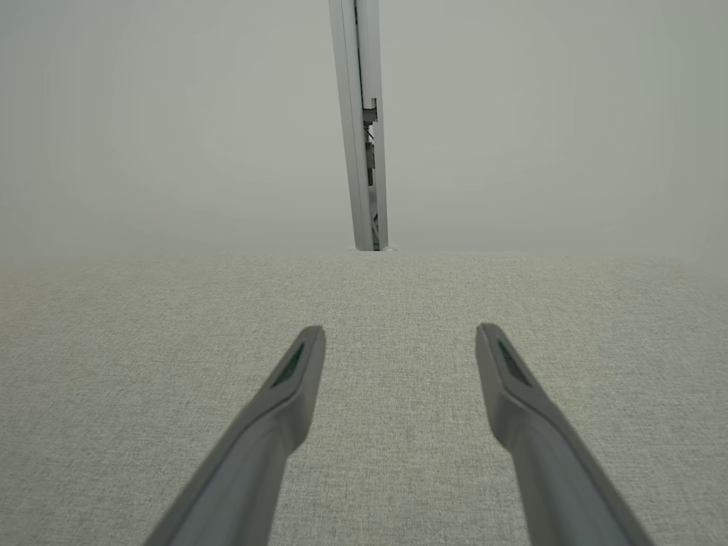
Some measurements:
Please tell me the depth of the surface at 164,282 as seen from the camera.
15.4 in.
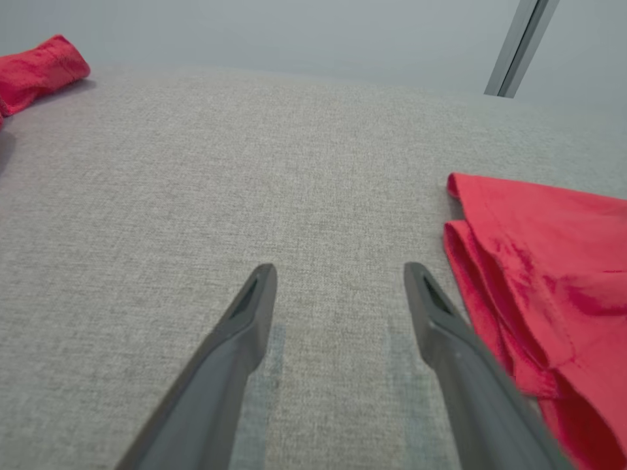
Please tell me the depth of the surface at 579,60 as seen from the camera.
21.1 in.
